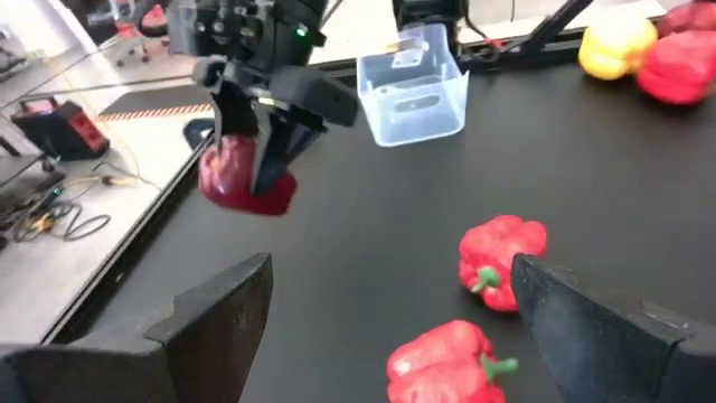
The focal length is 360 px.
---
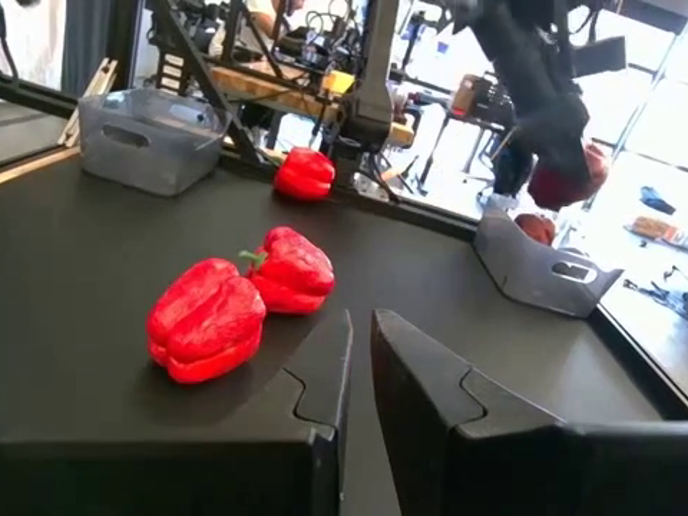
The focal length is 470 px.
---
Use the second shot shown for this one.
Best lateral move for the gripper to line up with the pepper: left.
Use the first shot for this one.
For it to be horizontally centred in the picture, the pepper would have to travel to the left.
